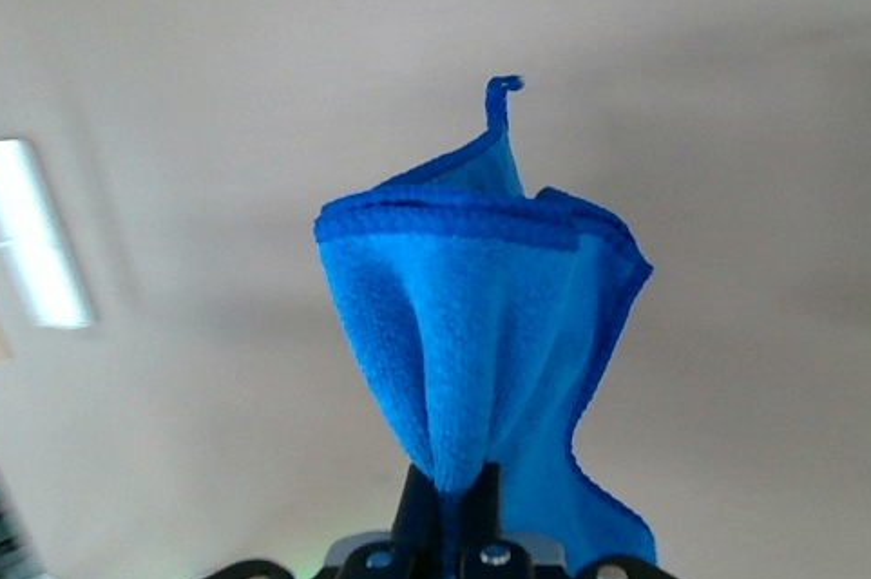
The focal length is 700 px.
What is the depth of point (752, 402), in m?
0.444
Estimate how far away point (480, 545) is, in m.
0.121
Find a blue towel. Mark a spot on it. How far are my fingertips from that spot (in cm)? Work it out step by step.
Where the fingertips would meet: pixel (454, 500), depth ≈ 16.4 cm
Blue towel: pixel (482, 295), depth ≈ 14.7 cm
Ahead = object depth - fingertip depth = 14.7 - 16.4 = -1.7 cm
Right of the fingertips ≈ 0.7 cm
Down from the fingertips ≈ -4.9 cm
Straight-line distance = sqrt(ahead^2 + right^2 + down^2) = sqrt((-1.7)^2 + 0.7^2 + (-4.9)^2) = 5.2 cm
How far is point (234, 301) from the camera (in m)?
0.650
